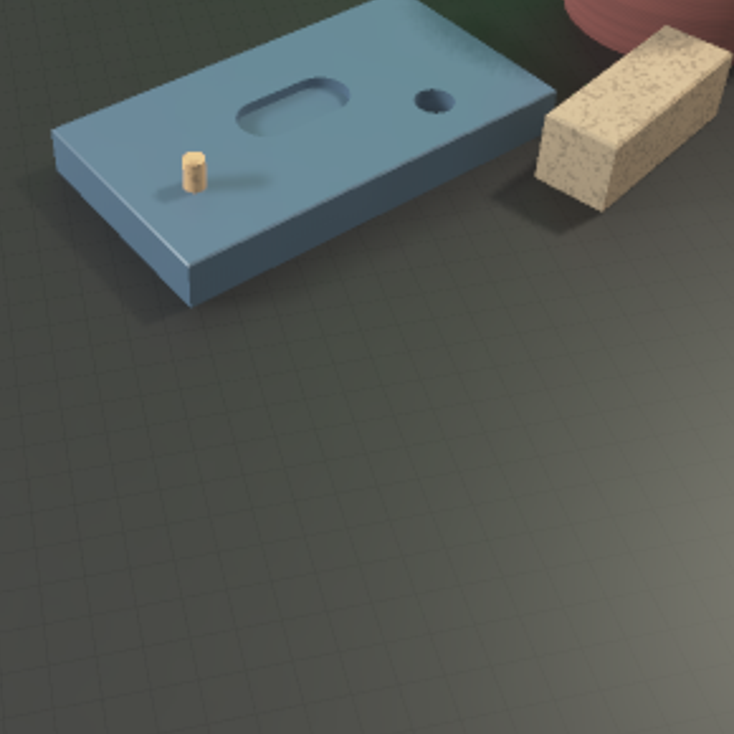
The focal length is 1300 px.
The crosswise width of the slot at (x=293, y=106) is 1.6 cm.
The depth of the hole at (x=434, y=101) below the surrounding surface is 0.6 cm.
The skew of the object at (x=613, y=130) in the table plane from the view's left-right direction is 50 degrees.
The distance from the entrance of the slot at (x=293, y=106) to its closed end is 0.3 cm.
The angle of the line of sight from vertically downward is 43 degrees.
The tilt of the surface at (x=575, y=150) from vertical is 0 degrees.
